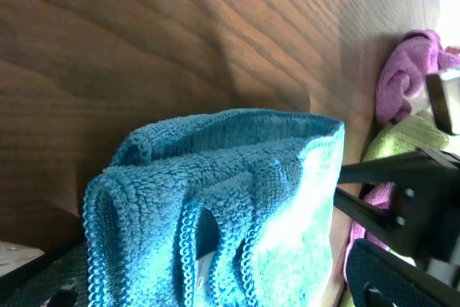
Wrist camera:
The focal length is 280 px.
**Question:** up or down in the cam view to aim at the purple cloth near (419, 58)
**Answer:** up

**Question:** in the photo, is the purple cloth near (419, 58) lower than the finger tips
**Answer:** no

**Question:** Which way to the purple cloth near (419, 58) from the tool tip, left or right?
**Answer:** right

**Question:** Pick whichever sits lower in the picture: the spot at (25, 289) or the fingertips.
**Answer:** the spot at (25, 289)

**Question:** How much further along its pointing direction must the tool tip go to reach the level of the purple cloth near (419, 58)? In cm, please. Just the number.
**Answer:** 29.6

